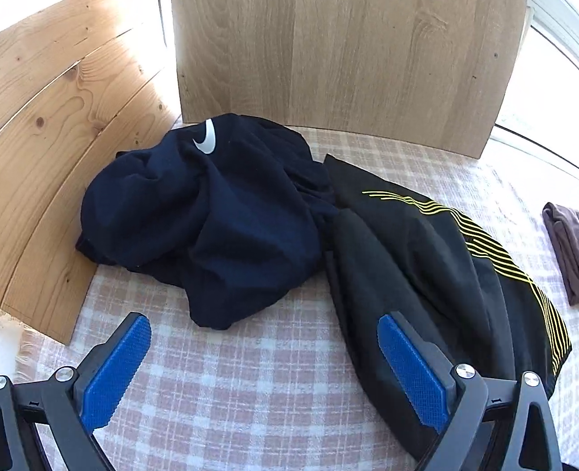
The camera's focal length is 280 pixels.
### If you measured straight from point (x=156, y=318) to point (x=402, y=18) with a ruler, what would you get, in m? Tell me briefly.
The 3D distance between point (x=156, y=318) and point (x=402, y=18) comes to 0.471 m.

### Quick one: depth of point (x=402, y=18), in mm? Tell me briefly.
Point (x=402, y=18) lies at roughly 266 mm from the camera.

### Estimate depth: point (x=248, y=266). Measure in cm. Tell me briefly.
The range from the camera to point (x=248, y=266) is 20.5 cm.

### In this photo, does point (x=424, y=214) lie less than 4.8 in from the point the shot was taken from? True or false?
false

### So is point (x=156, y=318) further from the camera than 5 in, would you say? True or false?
true

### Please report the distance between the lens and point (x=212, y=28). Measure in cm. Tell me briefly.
Relative to the camera, point (x=212, y=28) sits at a depth of 28.7 cm.

